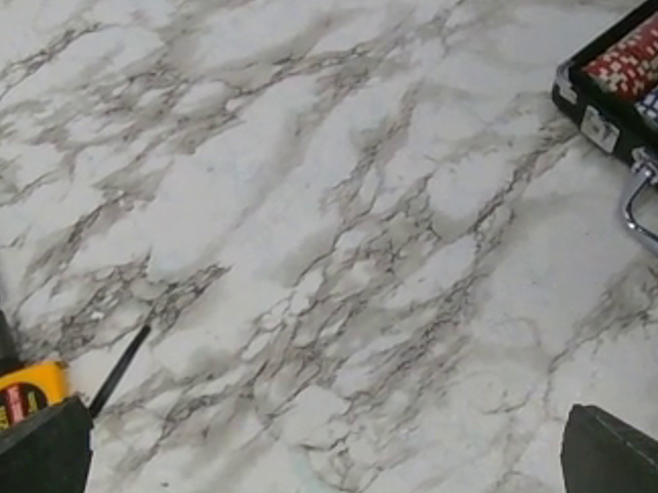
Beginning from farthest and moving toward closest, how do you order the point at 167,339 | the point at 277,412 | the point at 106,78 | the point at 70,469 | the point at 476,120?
the point at 106,78
the point at 476,120
the point at 167,339
the point at 277,412
the point at 70,469

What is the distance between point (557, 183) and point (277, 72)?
0.225m

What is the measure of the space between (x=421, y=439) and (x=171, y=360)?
165 mm

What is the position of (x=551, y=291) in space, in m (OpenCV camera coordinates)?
(0.143, 0.029, 0.505)

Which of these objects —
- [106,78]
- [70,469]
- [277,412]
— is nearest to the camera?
[70,469]

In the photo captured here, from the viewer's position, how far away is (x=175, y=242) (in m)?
0.548

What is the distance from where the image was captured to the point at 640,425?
0.457m

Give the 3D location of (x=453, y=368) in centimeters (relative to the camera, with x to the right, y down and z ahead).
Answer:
(7.7, 7.6, 48.5)

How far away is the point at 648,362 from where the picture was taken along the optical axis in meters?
0.476

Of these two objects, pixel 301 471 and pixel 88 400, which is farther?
pixel 88 400

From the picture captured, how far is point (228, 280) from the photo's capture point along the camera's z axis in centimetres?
53.0

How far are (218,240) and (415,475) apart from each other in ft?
0.681

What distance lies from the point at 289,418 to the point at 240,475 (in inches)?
1.75

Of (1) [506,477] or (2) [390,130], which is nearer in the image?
(1) [506,477]

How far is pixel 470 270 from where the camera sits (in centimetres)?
51.8

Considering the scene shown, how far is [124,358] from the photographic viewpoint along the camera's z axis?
1.664 feet

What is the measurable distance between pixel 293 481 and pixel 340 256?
153 millimetres

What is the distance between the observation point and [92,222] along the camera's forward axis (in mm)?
562

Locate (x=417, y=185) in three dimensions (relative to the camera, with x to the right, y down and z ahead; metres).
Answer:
(0.061, -0.041, 0.554)

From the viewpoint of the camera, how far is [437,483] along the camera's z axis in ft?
1.477

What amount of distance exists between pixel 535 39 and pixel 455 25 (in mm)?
61

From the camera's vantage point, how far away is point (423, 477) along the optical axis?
1.484 feet

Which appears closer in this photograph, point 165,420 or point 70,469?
point 70,469
